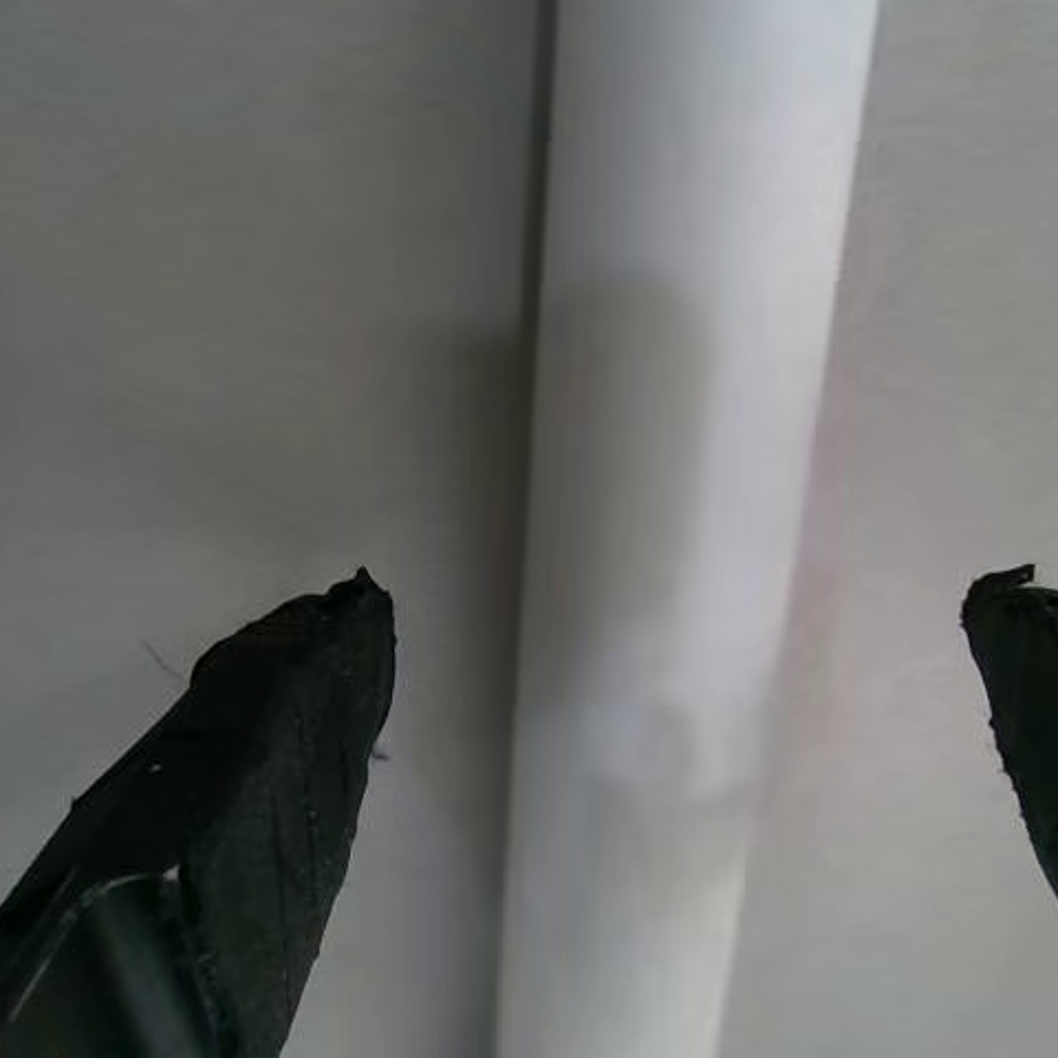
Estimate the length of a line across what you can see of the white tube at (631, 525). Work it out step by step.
Real span ≈ 4.0 cm
Edge pixels: (530, 519), (796, 535)
Span in the image = √((796 − 530)² + (535 − 519)²) = 266 px
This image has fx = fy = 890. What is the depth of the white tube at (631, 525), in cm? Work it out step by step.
Distance from the camera = focal length × real span / span in the image = 890 × 4.0 / 266 = 13.4 cm
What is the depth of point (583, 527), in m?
0.116
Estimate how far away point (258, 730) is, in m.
0.069
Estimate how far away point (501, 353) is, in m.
0.121
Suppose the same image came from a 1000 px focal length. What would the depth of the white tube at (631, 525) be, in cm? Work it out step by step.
Distance from the camera = focal length × real span / span in the image = 1000 × 4.0 / 266 = 15.0 cm
